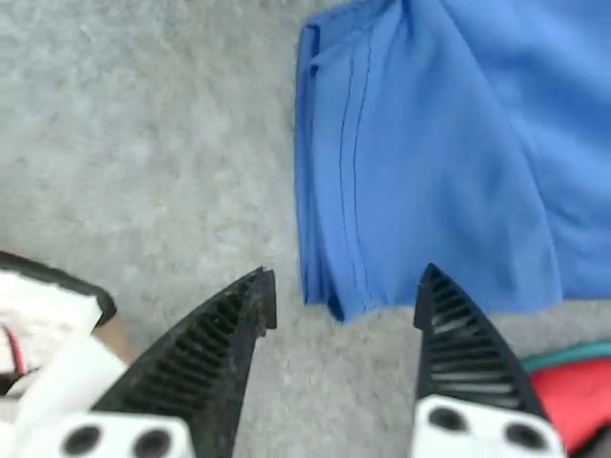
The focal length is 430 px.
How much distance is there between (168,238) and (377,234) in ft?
0.278

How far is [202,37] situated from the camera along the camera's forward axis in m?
0.145

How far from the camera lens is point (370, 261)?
0.600ft

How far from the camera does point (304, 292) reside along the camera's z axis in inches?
7.38

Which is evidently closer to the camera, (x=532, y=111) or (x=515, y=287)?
(x=532, y=111)

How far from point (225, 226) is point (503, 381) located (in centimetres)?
11.6

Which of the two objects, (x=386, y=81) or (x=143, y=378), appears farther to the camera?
(x=386, y=81)

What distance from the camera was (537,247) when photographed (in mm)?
182

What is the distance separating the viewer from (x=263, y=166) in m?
0.164

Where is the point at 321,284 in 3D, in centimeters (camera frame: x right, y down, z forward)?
(0.9, 2.6, 18.6)

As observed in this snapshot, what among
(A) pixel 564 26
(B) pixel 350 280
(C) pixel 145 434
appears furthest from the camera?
(B) pixel 350 280

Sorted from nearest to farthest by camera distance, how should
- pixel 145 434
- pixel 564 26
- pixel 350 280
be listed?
1. pixel 145 434
2. pixel 564 26
3. pixel 350 280

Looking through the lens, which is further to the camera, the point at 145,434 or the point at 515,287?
the point at 515,287

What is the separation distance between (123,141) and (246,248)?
0.201ft

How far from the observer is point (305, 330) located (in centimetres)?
19.6

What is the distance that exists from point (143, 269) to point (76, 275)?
27mm

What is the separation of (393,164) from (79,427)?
13.2cm

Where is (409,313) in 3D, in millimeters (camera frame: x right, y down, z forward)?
(49, 40, 195)

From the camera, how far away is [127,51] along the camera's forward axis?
0.475 ft

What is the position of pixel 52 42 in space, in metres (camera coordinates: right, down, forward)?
(-0.081, -0.059, 0.142)

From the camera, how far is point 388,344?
202 millimetres

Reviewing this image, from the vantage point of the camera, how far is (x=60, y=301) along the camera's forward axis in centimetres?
17.2

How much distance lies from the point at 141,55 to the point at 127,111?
0.020m
